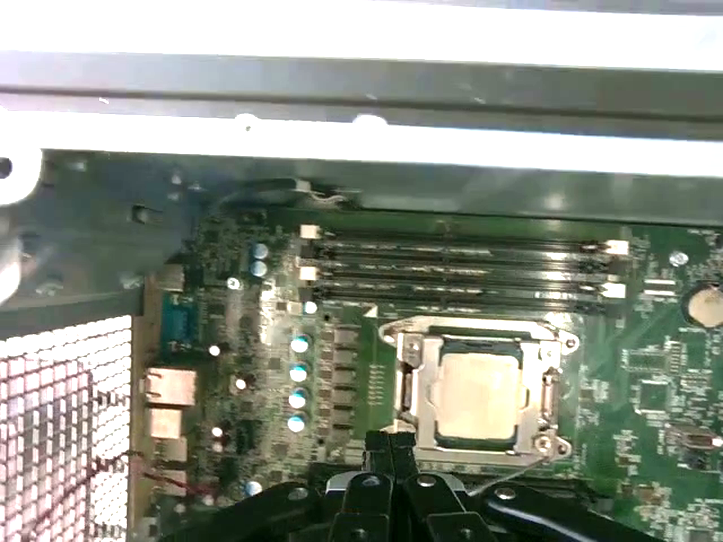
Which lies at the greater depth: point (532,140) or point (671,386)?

point (671,386)

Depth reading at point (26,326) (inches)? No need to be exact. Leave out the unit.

5

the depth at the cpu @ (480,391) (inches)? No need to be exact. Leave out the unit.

9

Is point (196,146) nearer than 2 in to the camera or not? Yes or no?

no

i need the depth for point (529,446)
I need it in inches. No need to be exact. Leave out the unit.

9

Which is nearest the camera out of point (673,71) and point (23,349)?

point (673,71)

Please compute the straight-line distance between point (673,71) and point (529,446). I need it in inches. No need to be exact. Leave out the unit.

8

